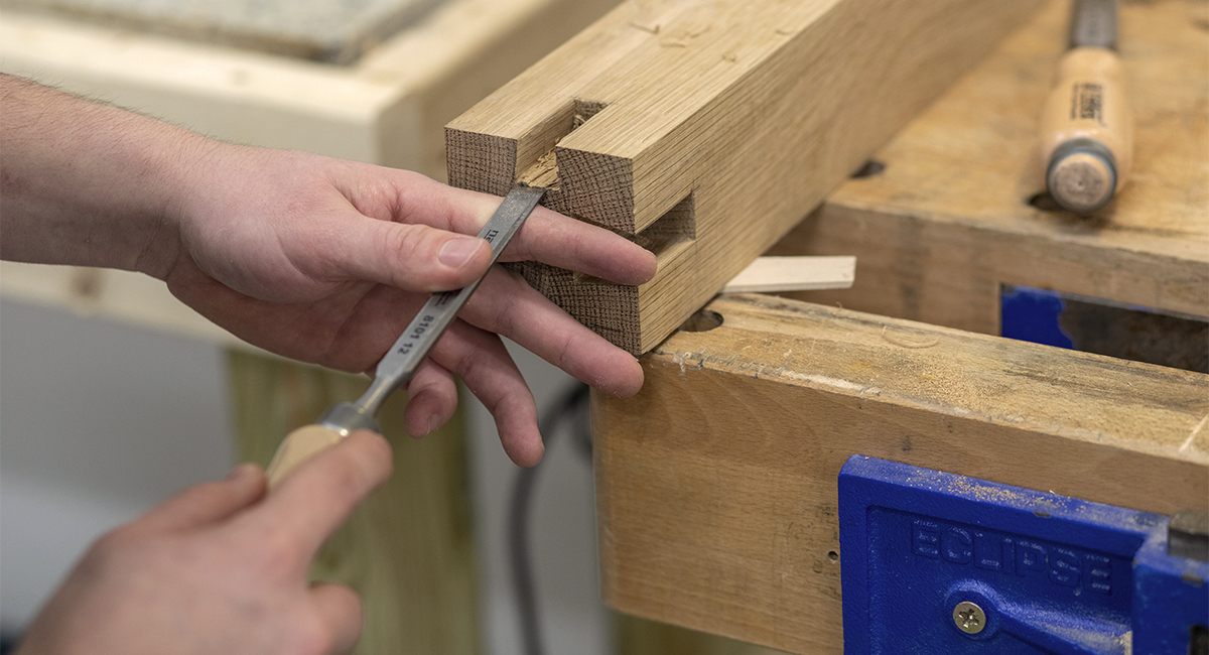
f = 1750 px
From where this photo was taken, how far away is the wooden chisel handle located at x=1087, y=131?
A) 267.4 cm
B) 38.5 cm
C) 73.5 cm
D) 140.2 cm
C
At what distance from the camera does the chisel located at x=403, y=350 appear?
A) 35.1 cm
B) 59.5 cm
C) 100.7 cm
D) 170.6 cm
B
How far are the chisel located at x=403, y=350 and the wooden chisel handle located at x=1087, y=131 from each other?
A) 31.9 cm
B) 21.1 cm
A
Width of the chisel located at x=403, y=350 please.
1.0 cm
